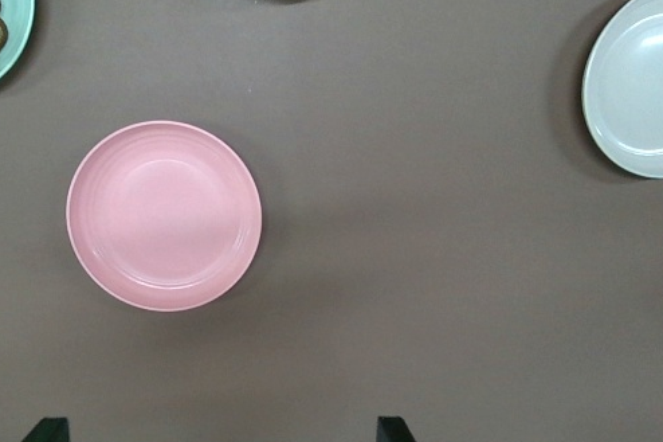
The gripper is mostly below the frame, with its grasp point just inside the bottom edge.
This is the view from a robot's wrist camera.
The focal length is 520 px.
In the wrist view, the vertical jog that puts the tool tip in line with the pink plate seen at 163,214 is 1.8 inches up.
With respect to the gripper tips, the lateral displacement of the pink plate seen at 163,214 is 3.6 inches to the left.
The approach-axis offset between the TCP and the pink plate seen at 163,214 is 15.5 inches.
